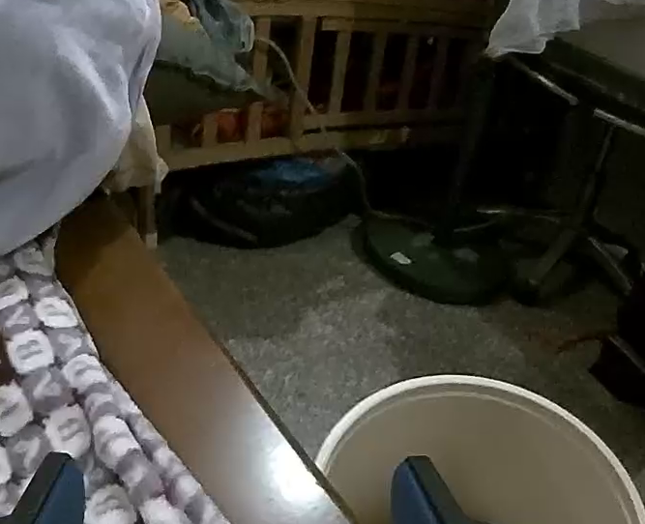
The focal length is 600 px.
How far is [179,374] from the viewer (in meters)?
0.32

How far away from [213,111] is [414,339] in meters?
0.68

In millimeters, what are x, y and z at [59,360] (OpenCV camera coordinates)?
(-142, 52, 298)

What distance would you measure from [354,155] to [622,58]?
62.1cm

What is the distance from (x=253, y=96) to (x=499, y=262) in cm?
86.3

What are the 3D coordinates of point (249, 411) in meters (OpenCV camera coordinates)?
(-0.038, 0.079, 0.309)

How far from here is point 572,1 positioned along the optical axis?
902 millimetres

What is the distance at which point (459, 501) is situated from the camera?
527 mm

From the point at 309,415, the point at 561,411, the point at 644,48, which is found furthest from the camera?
the point at 644,48

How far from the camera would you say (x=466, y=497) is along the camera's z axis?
20.59 inches

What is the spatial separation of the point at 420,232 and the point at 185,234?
51.4cm

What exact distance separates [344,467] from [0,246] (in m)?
0.29

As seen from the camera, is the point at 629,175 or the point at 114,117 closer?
the point at 114,117

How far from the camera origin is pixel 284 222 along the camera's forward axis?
47.82 inches

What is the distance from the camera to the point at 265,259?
4.005ft

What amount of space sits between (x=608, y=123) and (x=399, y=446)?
791 millimetres

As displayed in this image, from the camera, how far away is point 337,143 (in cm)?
122.6

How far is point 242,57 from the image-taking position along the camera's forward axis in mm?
1004

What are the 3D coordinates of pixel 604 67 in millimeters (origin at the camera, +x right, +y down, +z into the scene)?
(549, -379, 1013)

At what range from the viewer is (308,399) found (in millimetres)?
929

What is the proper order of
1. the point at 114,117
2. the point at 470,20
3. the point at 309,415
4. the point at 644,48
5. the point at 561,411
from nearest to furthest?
the point at 114,117 → the point at 561,411 → the point at 309,415 → the point at 644,48 → the point at 470,20

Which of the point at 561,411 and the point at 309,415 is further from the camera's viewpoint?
the point at 309,415

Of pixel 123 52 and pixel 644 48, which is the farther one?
pixel 644 48
